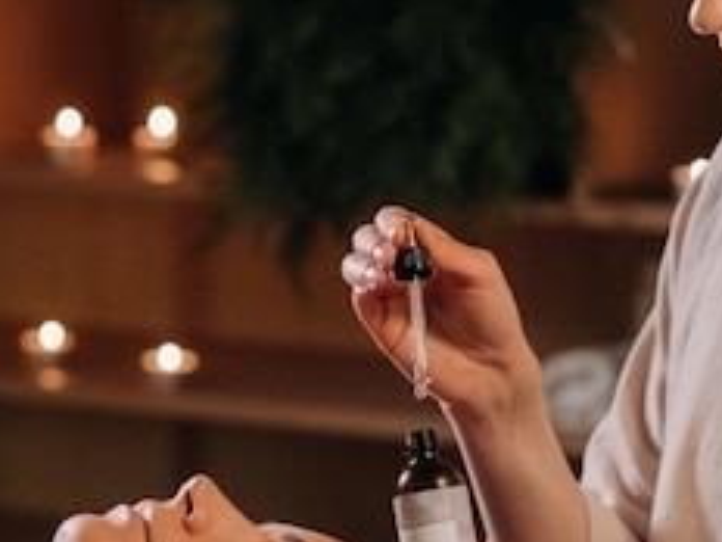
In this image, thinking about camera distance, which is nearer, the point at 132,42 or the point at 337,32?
the point at 337,32

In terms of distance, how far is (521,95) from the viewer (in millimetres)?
3432

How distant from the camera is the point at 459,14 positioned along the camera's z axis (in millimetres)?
3391

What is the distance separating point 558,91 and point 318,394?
579 millimetres

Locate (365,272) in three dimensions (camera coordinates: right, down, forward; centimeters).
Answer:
(0, 0, 208)

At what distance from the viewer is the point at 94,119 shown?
13.8 ft

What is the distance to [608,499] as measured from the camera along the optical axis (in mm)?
2266

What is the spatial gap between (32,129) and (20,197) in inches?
8.4

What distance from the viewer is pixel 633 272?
3.96 m

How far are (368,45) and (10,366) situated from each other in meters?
0.81

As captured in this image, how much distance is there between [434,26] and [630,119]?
15.1 inches

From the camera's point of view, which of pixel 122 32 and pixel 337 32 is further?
pixel 122 32

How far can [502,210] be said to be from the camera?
348cm

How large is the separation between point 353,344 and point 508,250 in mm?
288

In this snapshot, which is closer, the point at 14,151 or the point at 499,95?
the point at 499,95

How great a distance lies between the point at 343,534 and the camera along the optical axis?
4.15 meters

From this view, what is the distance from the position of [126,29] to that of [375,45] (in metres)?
0.84

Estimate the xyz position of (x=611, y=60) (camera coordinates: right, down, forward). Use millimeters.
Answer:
(305, -256, 3464)

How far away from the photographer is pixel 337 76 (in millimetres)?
3439

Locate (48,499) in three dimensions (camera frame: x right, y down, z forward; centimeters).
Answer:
(-48, 35, 433)

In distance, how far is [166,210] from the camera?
4255 millimetres
